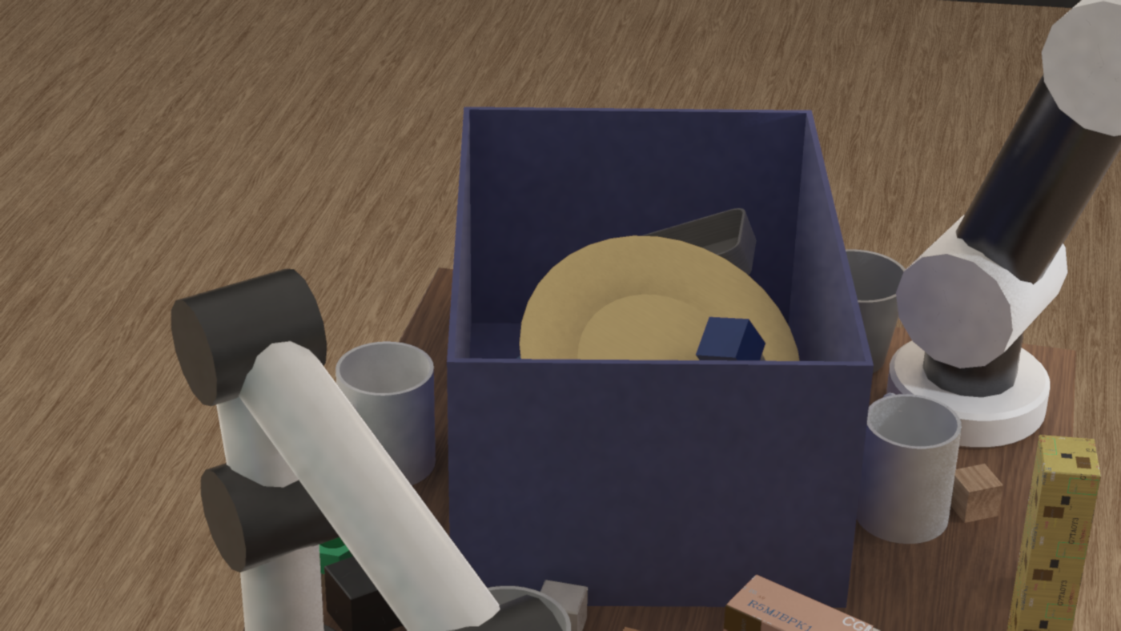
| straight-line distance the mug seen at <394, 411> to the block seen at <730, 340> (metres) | 0.3 |
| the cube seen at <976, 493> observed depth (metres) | 1.7 |
